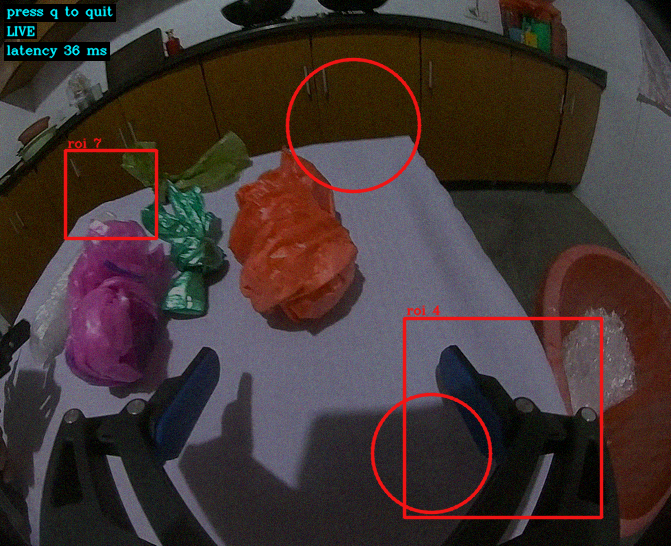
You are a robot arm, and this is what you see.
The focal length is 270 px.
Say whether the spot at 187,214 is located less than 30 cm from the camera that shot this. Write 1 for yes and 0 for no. 1
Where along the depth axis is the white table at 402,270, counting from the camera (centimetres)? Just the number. 17.0
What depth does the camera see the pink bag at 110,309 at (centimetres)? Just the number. 10.1
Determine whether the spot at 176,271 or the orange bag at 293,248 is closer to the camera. orange bag at 293,248
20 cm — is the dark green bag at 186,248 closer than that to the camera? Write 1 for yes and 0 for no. 1
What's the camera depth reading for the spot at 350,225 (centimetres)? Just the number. 20.6
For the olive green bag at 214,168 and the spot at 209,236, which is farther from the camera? olive green bag at 214,168
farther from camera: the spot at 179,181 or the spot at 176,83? spot at 176,83
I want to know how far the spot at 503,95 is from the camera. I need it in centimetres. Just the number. 74.9
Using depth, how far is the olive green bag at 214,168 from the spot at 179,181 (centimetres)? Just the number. 5.2
